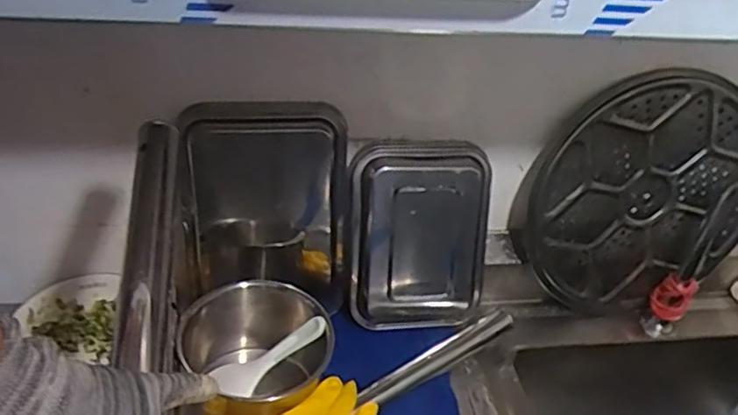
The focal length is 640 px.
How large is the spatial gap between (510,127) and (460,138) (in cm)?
6.9

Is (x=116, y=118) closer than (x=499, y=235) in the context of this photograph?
Yes

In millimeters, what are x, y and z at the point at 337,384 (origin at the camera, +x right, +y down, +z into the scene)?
(-38, 216, 781)

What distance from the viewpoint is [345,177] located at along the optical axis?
91.5 centimetres

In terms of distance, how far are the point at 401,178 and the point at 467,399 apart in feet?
1.01

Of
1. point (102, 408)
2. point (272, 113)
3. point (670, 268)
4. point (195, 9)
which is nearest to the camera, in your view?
point (102, 408)

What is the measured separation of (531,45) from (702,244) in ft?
1.33

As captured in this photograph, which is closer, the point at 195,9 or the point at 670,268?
the point at 195,9

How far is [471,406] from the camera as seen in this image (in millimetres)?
848

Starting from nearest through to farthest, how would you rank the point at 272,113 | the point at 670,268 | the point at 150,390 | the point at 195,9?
the point at 150,390, the point at 195,9, the point at 272,113, the point at 670,268

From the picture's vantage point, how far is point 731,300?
1.08 m

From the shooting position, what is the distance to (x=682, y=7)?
1.622ft

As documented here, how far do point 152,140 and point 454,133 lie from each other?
17.37 inches

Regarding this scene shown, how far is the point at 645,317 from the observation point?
39.93 inches

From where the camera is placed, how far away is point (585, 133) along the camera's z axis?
34.07 inches

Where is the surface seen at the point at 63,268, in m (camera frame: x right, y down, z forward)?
(-0.463, 0.092, 0.975)

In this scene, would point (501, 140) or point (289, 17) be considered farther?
point (501, 140)

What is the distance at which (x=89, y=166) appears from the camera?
0.83m

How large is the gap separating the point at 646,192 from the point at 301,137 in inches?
20.15

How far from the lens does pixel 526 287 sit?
1011mm

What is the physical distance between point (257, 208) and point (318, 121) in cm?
24.4

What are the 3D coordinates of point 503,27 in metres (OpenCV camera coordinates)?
(0.101, -0.136, 0.484)

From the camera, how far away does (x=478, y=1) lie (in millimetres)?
450
